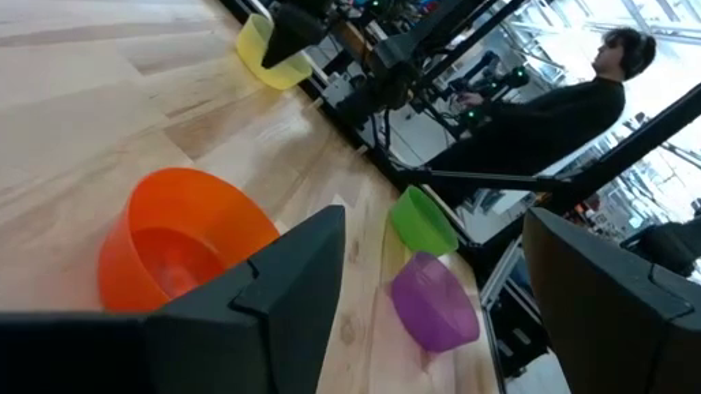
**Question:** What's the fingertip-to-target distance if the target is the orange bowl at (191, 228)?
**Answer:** approx. 0.26 metres

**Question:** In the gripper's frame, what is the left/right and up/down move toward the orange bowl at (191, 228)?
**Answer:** left by 0.16 metres, down by 0.10 metres

